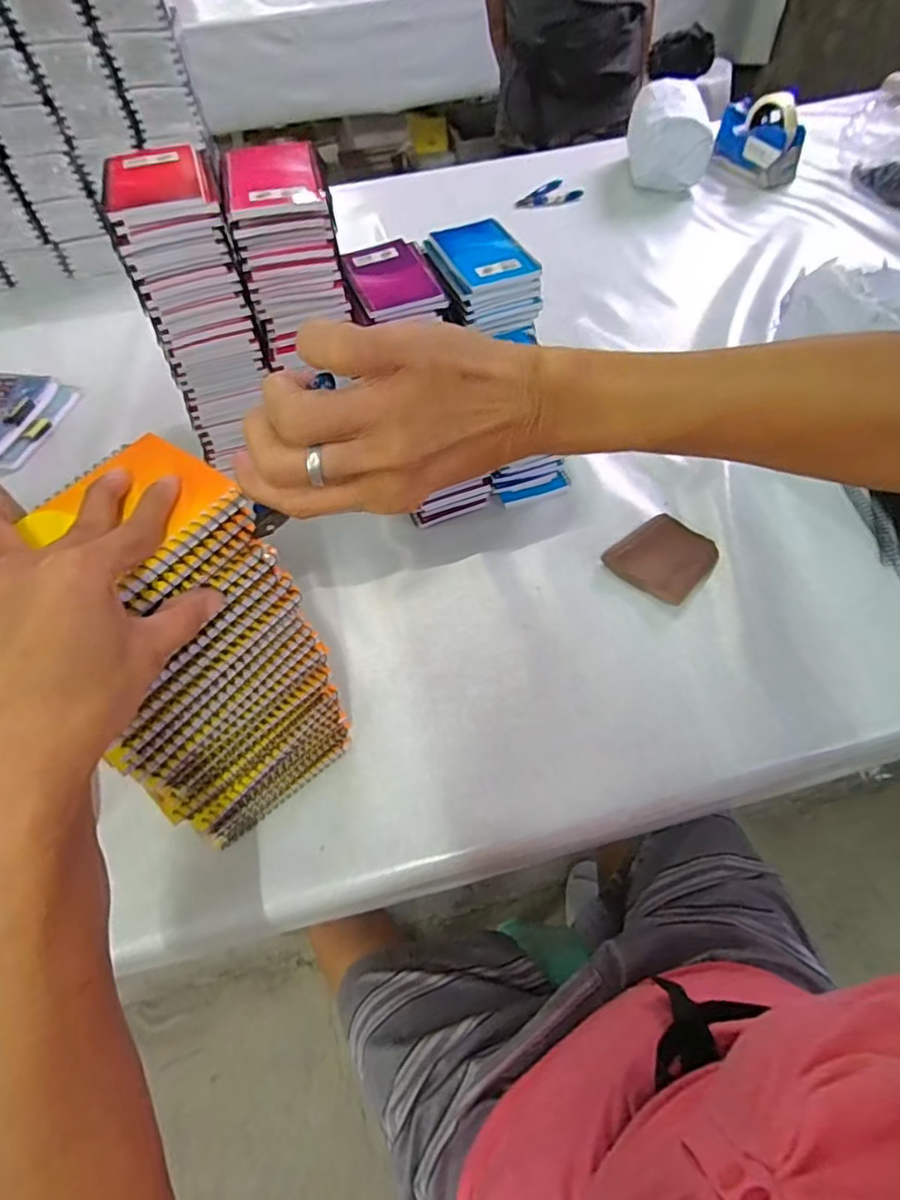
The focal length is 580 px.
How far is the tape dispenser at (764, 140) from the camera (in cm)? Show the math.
Opposite edges: (768, 93), (768, 190)
Actual span ≈ 17.7 cm
Span in pixels = 190 - 93 = 97 px
Distance = focal length · actual span / span in pixels = 580 · 17.7 / 97 = 105.8 cm
